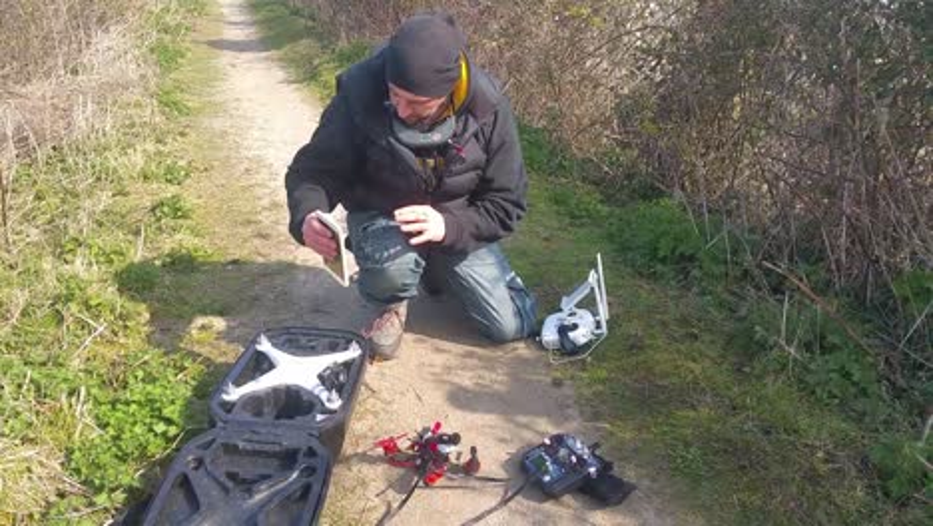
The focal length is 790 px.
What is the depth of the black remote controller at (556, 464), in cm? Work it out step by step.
Edges: (532, 481), (592, 444)
Real size ≈ 25.3 cm
Size in the image = √((592 - 532)² + (481 - 444)²) = 70 px
Distance = focal length × real size / size in the image = 790 × 25.3 / 70 = 285.5 cm
